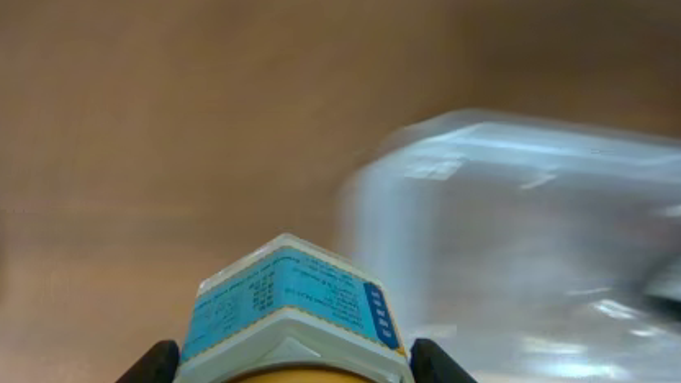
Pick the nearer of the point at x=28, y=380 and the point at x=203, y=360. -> The point at x=203, y=360.
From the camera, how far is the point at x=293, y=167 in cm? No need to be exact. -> 28 centimetres.
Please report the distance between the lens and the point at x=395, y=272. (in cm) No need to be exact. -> 29 centimetres.
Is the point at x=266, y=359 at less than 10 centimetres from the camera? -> Yes.
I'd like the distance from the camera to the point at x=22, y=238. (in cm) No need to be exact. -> 25 centimetres.
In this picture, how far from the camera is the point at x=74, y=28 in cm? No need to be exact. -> 26 centimetres.
